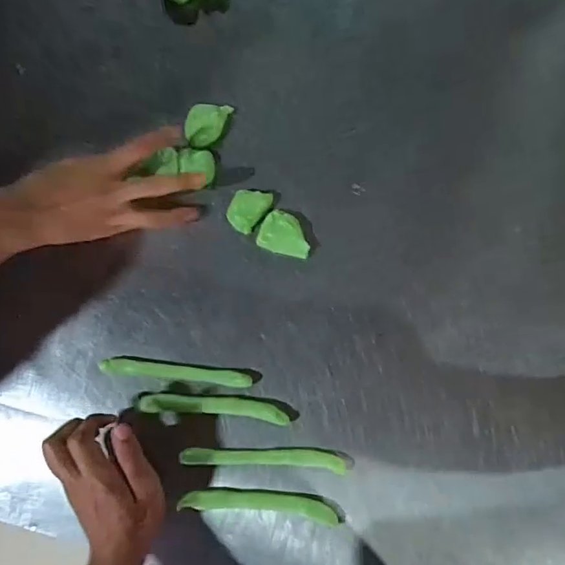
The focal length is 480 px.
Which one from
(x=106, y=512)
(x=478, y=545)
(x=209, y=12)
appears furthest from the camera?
(x=209, y=12)

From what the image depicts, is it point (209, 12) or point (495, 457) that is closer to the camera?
point (495, 457)

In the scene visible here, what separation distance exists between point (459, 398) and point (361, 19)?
1.368 ft

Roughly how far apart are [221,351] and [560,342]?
338 mm

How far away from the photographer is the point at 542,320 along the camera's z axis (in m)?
0.488

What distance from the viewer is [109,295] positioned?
50.1 centimetres

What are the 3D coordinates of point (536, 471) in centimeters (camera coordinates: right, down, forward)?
(24.7, 18.4, 47.0)

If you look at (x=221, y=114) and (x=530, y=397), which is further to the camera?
(x=221, y=114)

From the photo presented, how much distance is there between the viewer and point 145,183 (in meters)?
0.480

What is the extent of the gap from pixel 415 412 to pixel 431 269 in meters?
0.145

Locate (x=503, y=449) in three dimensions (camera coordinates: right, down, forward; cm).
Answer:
(21.6, 16.4, 47.4)

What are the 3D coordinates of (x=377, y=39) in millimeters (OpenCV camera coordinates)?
(103, -264, 525)

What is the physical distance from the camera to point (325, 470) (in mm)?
471

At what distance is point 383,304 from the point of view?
496 mm

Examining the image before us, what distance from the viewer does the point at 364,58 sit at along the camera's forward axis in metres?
0.523

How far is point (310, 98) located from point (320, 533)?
44.5cm

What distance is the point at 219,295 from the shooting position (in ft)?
1.655

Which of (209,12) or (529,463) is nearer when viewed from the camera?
(529,463)

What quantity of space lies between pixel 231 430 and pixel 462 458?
0.229 metres

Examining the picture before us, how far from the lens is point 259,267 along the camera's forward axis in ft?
1.665

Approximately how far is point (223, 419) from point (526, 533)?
310 millimetres

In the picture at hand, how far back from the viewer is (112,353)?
0.493 meters

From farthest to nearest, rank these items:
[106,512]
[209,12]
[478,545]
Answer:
[209,12]
[478,545]
[106,512]
